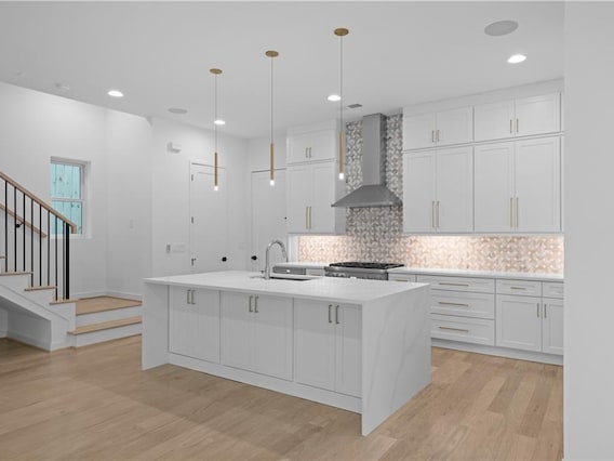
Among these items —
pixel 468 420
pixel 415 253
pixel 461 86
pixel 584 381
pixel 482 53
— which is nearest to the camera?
pixel 584 381

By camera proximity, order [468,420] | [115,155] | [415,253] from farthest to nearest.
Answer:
[115,155] → [415,253] → [468,420]

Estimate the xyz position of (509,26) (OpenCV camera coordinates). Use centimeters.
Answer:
(152, -152, 317)

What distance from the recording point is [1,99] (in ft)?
18.6

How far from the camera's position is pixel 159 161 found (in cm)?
608

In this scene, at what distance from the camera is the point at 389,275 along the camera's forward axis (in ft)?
16.8

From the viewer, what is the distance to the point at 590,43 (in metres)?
2.13

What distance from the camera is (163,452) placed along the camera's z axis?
2.57m

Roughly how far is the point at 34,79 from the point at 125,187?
2.20 m

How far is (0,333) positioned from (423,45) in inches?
234

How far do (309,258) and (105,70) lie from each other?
3780 millimetres

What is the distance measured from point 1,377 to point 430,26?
4.75 metres

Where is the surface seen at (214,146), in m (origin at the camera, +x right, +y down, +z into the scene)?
(-1.45, -1.32, 6.81)

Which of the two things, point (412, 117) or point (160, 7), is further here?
point (412, 117)

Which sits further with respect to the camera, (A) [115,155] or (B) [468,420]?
(A) [115,155]

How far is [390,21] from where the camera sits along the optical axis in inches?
123

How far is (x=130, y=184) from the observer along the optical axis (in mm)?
6355

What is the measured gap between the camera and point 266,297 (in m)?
3.56

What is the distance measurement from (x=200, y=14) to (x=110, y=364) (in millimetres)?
3378

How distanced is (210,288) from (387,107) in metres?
3.20

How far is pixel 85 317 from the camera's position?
5.39m

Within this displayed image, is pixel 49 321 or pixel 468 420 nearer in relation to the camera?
pixel 468 420

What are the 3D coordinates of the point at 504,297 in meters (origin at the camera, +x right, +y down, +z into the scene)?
(2.05, 0.69, 4.41)
